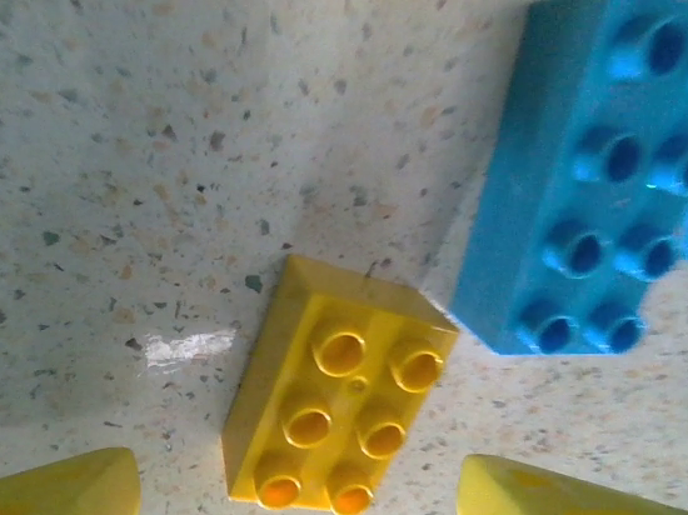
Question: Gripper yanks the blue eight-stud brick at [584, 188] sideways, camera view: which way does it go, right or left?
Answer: left

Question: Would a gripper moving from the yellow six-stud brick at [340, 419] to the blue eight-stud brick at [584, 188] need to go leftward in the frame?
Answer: no

